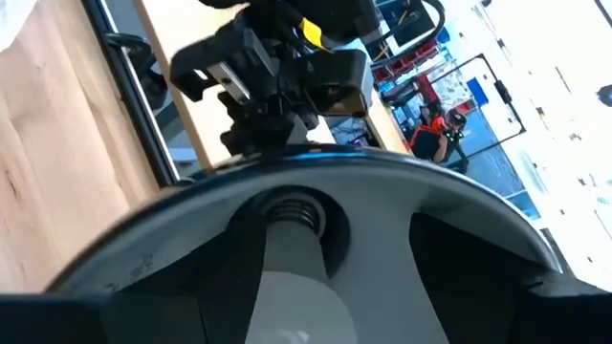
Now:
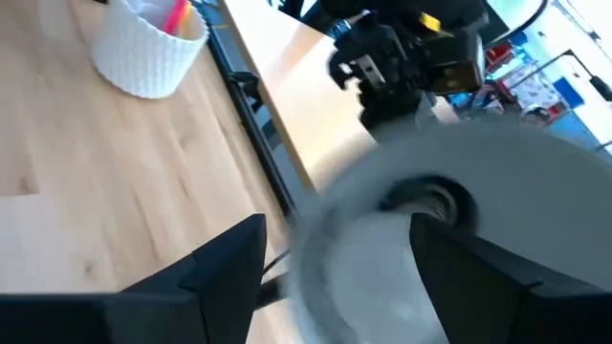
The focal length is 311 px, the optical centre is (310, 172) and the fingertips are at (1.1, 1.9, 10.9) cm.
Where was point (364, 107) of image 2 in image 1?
[233, 121]
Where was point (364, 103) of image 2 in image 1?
[232, 117]
